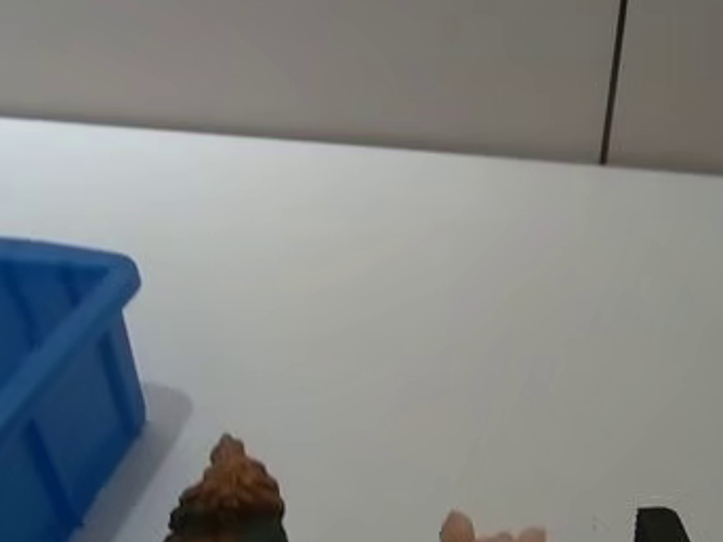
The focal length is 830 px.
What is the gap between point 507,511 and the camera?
29.6cm

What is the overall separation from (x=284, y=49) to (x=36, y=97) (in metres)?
0.187

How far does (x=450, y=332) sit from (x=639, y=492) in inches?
4.77

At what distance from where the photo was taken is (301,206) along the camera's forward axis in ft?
1.601

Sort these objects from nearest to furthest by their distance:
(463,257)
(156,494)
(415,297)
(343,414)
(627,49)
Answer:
(156,494), (343,414), (415,297), (463,257), (627,49)

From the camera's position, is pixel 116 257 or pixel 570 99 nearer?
pixel 116 257

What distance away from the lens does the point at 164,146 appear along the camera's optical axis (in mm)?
559

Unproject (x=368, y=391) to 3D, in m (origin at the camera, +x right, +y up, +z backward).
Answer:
(0.004, -0.052, -0.356)

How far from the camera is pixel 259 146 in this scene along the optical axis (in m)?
0.551

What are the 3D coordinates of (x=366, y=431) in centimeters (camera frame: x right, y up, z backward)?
(0.2, -6.6, -33.5)

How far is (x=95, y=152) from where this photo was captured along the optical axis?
55.4 centimetres

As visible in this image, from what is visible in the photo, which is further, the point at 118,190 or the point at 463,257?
the point at 118,190

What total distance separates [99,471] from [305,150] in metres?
0.287

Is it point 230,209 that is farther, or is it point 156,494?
point 230,209

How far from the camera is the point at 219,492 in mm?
222

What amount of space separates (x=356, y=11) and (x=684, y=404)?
1.018 ft

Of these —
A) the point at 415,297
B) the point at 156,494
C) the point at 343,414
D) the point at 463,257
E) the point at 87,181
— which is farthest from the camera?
the point at 87,181

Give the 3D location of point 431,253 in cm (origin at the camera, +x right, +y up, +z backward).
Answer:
(3.8, 0.9, -44.3)

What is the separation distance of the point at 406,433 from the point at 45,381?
0.456 feet

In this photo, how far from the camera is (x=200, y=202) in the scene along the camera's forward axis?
1.630 ft

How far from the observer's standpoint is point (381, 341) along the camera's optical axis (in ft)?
1.259

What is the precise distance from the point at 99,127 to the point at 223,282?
0.724 ft

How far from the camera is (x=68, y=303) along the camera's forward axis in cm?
32.4
